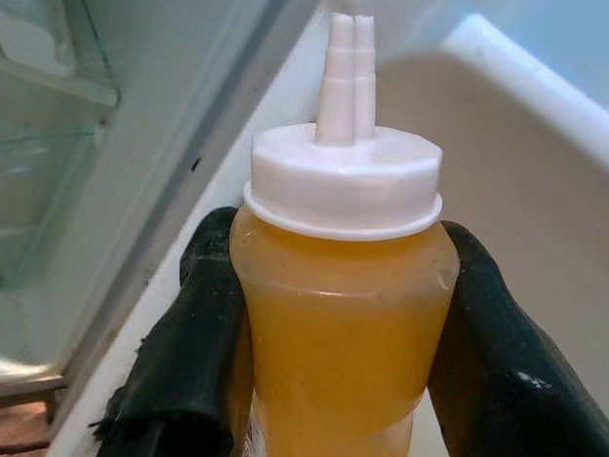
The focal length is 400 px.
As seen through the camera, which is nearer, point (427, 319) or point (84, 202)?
point (427, 319)

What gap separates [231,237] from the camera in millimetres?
70

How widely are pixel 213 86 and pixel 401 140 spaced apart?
167mm

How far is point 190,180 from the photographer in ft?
0.728

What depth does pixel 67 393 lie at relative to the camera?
317 mm

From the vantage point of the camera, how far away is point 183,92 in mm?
226

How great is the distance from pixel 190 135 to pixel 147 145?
4.3cm

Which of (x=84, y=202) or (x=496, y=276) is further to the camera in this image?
(x=84, y=202)

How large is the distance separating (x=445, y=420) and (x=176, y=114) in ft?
0.702

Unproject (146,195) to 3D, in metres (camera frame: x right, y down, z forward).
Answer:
(-0.100, -0.021, 0.248)

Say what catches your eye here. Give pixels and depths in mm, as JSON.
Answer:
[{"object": "orange squeeze bottle", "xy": [343, 317], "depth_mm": 59}]

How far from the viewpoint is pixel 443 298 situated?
6.4cm

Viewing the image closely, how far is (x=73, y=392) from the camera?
1.020 feet

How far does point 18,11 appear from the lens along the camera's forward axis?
8.12 inches

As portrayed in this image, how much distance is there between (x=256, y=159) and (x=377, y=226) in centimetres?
2.2

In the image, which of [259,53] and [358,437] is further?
[259,53]

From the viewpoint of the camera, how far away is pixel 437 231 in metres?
0.069

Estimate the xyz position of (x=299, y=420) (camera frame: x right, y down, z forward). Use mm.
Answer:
(-1, 35, 72)
